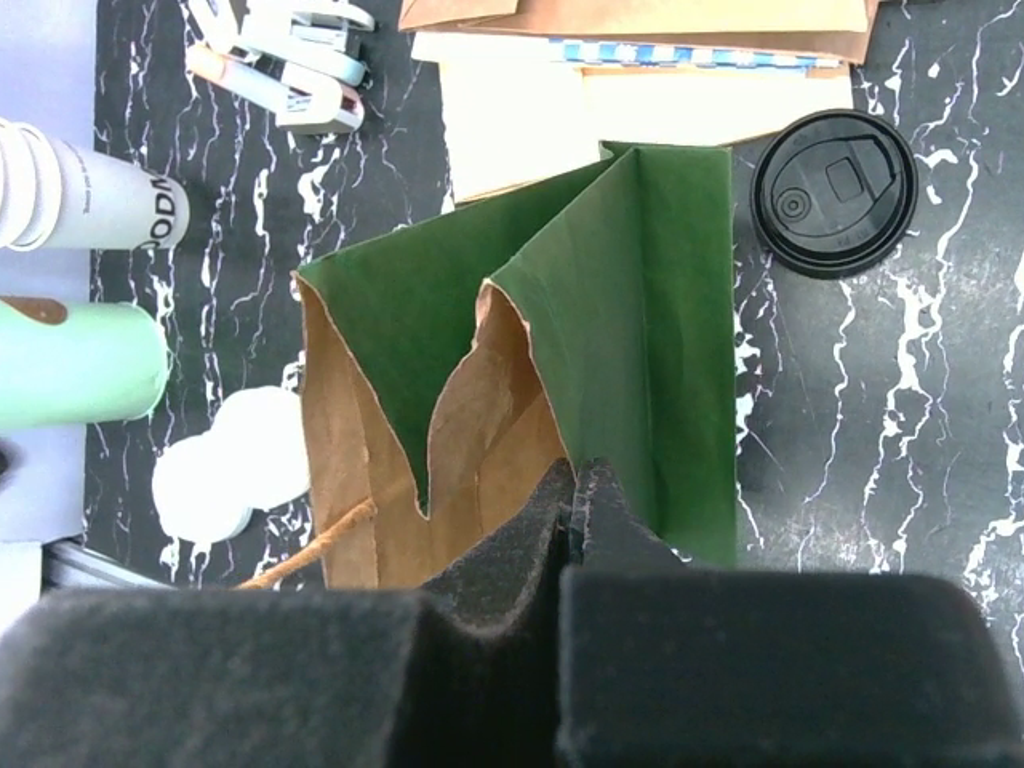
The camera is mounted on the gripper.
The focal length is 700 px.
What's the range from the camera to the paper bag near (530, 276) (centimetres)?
14 centimetres.
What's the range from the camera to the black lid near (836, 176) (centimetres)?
37 centimetres.
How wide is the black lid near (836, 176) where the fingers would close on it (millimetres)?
85 millimetres
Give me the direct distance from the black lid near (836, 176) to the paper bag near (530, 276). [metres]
Somewhere around 0.29 metres.
